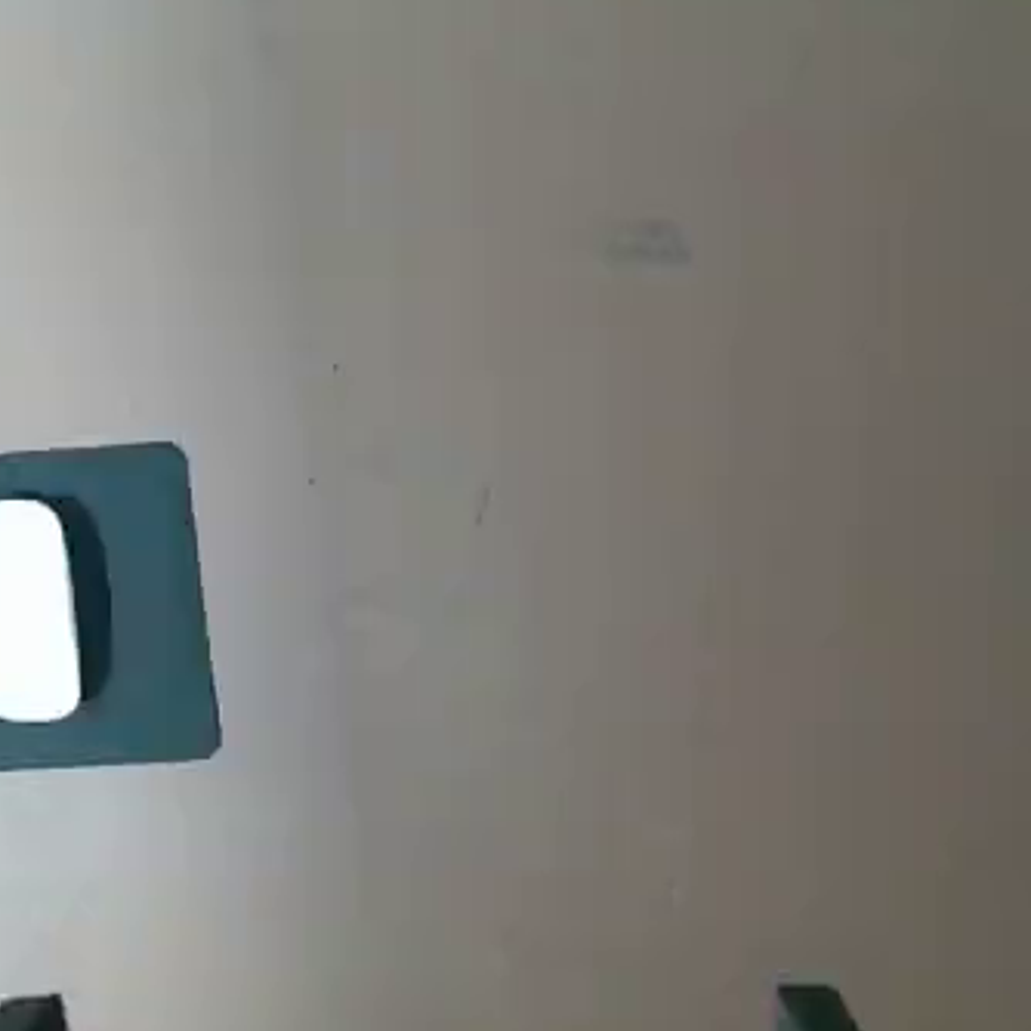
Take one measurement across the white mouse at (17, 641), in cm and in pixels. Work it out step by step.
Actual size: about 11.1 cm
Opposite edges: (3, 502), (26, 720)
Size in pixels = sqrt((26 - 3)^2 + (720 - 502)^2) = 219 px
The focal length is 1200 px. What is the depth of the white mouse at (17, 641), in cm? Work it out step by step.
Depth = focal length * actual size / size in pixels = 1200 * 11.1 / 219 = 60.8 cm
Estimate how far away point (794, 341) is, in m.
0.57
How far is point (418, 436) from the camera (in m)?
0.59
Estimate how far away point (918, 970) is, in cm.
61.5
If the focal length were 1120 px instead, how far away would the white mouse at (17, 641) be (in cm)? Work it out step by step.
Depth = focal length * actual size / size in pixels = 1120 * 11.1 / 219 = 56.8 cm
